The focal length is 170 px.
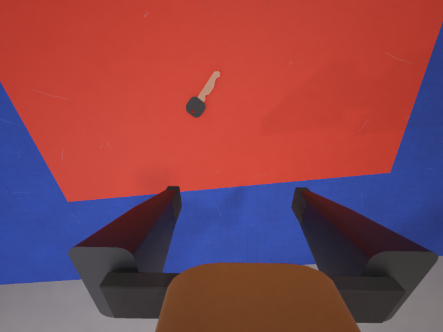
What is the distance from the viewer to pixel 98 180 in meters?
0.22

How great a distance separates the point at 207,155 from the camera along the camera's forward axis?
0.693 ft

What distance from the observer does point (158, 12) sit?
15.4cm

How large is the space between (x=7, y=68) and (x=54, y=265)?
0.30 m

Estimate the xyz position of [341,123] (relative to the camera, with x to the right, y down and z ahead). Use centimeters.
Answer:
(13.9, -5.0, 19.8)

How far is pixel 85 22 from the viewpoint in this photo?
0.513 feet

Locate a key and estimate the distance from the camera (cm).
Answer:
(200,100), 18.3 cm

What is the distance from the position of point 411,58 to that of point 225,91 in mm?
190

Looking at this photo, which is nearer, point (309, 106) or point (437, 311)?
point (309, 106)

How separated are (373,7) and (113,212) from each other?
372mm

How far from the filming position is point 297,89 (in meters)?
0.18

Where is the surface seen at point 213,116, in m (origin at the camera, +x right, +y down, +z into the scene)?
(-0.009, -0.055, 0.193)

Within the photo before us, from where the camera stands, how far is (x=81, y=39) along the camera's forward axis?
16.1 centimetres

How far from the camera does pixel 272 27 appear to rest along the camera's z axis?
0.527 ft

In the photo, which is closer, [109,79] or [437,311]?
[109,79]

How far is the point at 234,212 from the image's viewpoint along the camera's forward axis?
0.816 ft

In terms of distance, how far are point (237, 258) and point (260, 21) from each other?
0.32 metres

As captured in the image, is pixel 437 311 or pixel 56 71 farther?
pixel 437 311
